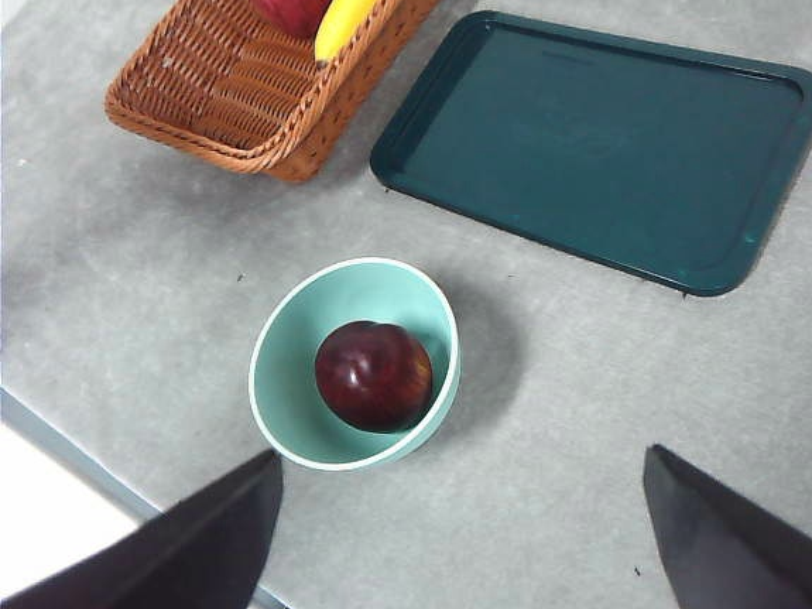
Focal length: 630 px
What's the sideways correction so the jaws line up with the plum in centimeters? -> The left/right gap between the gripper fingers and the plum measures 4.6 cm left.
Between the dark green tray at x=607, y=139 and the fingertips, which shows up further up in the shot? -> The dark green tray at x=607, y=139 is further up in the shot.
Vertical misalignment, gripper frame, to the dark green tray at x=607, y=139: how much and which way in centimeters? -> The tool-frame vertical offset from the gripper line to the dark green tray comes out to 2.9 cm up.
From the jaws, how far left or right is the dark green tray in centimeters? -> The lateral offset of the dark green tray from the gripper fingertips is 9.4 cm right.
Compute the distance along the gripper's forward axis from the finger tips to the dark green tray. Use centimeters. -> In the pointing direction, the distance still to close between the jaws and the dark green tray is 32.3 cm.
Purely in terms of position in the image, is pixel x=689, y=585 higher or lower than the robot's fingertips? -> Pixel x=689, y=585 is lower in the image.
